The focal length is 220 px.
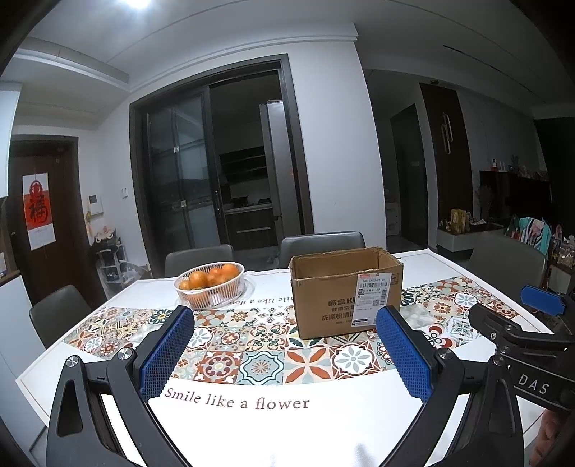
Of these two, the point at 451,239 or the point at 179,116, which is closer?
the point at 179,116

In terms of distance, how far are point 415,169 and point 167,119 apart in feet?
10.608

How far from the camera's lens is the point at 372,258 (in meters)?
0.548

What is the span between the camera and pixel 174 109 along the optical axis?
5.202 feet

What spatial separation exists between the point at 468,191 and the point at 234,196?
378.6 cm

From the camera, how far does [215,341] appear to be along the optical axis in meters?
0.487

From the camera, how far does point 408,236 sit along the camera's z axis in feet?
10.976

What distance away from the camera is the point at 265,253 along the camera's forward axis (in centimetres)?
345.8

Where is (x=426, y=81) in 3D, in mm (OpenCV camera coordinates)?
(1815, -2090, 1798)

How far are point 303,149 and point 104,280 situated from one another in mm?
2293

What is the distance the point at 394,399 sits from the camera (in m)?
0.259

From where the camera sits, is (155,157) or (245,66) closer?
(245,66)

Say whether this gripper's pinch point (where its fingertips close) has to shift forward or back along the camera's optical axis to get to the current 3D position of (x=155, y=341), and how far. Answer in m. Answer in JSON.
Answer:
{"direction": "back", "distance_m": 0.051}

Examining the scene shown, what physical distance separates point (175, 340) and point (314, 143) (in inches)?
65.47

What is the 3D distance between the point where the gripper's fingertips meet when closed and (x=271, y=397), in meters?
0.294

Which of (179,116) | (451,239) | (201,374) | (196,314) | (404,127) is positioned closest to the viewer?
(201,374)

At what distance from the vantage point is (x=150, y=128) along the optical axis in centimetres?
163.2

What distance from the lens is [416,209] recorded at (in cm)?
294.9

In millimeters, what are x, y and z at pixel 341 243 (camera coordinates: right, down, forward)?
(241, -4, 917)

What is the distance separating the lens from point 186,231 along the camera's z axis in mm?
1884

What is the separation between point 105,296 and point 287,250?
210.6 centimetres

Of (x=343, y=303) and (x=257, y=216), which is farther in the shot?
(x=257, y=216)

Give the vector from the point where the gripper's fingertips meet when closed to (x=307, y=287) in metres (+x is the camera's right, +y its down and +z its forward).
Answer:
(0.044, 0.049, 0.291)

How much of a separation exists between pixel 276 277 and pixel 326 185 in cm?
101.5

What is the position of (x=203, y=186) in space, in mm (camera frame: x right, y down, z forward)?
(-699, -495, 1771)

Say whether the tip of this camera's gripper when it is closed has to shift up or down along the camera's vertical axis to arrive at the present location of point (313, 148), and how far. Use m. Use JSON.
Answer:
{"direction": "up", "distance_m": 0.748}

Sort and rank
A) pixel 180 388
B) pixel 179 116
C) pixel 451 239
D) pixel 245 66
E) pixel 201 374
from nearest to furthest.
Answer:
pixel 180 388
pixel 201 374
pixel 245 66
pixel 179 116
pixel 451 239
